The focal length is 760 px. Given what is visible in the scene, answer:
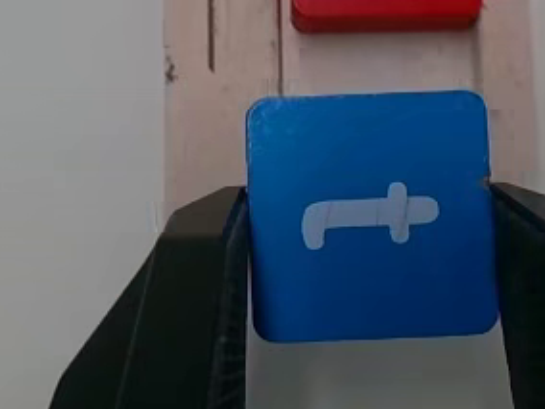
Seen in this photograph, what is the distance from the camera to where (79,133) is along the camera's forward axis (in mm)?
120

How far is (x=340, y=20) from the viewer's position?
110mm

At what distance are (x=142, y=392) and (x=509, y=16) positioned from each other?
87mm

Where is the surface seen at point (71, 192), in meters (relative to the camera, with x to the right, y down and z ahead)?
(-0.032, -0.002, 0.120)

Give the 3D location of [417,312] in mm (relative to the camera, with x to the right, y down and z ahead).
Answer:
(18, 13, 93)

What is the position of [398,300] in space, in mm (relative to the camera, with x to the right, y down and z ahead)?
(15, 12, 93)

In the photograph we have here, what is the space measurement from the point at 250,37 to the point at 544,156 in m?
0.050

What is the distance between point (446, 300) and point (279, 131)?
29 millimetres

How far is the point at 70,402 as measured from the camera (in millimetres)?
65

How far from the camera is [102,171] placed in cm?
12.0

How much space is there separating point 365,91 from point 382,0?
15 millimetres

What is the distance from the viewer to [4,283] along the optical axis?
0.121 m

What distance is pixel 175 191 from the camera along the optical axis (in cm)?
11.8

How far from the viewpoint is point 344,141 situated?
0.305ft

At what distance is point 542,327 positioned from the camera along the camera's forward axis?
0.256 ft

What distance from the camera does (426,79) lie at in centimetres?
11.8
